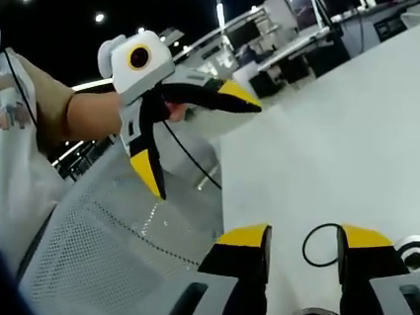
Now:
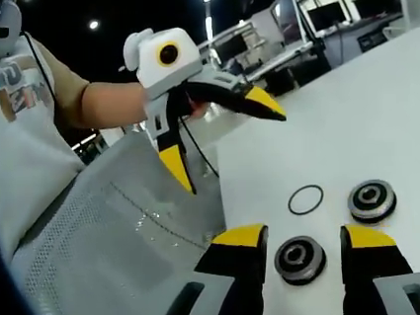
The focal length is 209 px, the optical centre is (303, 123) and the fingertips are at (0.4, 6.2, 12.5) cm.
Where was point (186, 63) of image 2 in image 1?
[158, 65]
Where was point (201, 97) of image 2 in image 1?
[175, 98]
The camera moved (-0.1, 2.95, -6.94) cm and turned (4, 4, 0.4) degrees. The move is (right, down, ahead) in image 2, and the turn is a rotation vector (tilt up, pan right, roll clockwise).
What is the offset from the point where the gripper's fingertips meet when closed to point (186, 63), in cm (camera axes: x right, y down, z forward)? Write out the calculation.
In image 1: (158, 65)
Lens distortion: too large to triangulate
Estimated depth: about 20.5 cm
Right of the camera: about -13.4 cm
Down from the camera: about -6.8 cm
Offset = (right, down, depth) - fingertips = (-13.4, -6.8, 20.5) - (0.4, 6.2, 12.5) = (-13.8, -13.0, 8.0) cm
Would closing now pinch that exact spot? no
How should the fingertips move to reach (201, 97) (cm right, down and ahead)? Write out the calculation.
In image 1: (175, 98)
Lens distortion: significant, but it mostly cancels in the depth
Corrected for the turn = (175, 98) rotated by (-4, -4, -0.4) degrees = (155, 113)
Shift in x = 155 - 201 = -46 px
Pixels from centre = 155 - 303 = -148 px
Depth = (focal length * move right - pixels from centre * move ahead) / shift = (209 * (-0.1) - (-148) * (-6.94)) / (-46) = (-20.9 - 1027.12) / (-46) = -1048.02 / (-46) = 22.8 cm
Right of the camera: about -12.2 cm
Down from the camera: about -3.1 cm
Offset = (right, down, depth) - fingertips = (-12.2, -3.1, 22.8) - (0.4, 6.2, 12.5) = (-12.6, -9.3, 10.3) cm
Would closing now pinch that exact spot? no
